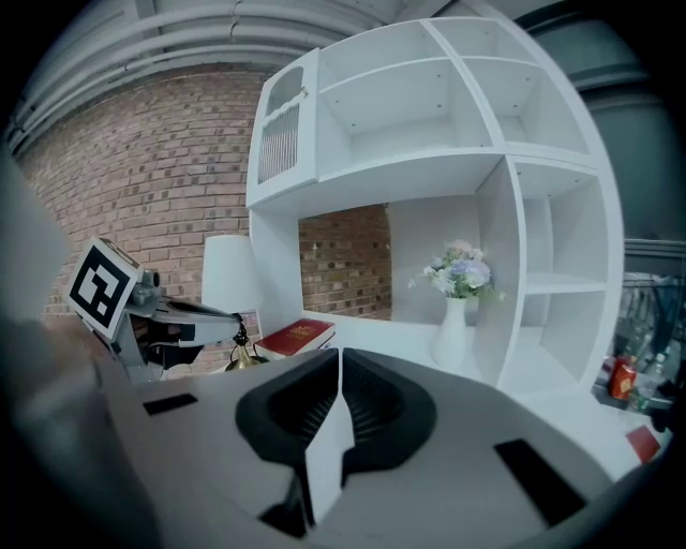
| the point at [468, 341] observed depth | 0.36m. |
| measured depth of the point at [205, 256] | 0.30m. |
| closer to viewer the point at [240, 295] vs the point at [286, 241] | The point at [240, 295]. |
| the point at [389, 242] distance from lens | 1.06m. |
